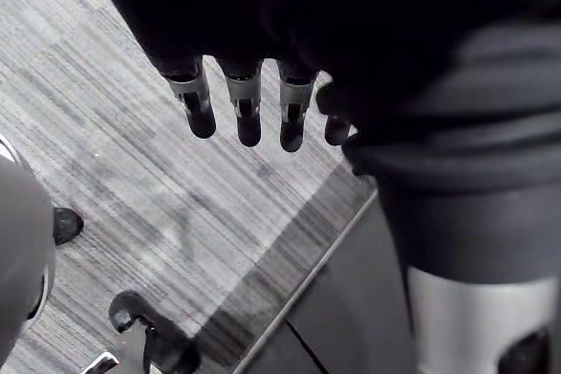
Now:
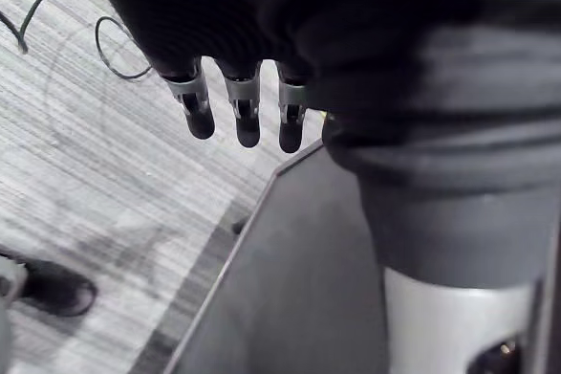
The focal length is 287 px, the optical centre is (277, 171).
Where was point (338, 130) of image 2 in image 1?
on the gripper
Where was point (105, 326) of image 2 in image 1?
[237, 223]
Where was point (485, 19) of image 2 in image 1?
on the gripper
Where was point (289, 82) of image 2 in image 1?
on the gripper
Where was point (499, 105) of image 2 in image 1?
on the gripper
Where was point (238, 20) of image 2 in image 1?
on the gripper
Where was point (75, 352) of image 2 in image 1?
[213, 236]
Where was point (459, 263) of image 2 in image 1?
on the gripper
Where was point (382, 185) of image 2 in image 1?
on the gripper
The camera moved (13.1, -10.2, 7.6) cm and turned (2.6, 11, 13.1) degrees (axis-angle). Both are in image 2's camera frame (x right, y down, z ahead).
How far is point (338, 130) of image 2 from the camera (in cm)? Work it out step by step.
Same point in image 1: it moves with the camera, so can't triangulate
Depth ≈ 7.9 cm
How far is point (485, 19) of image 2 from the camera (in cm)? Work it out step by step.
Same point in image 1: it moves with the camera, so can't triangulate
Depth ≈ 4.5 cm
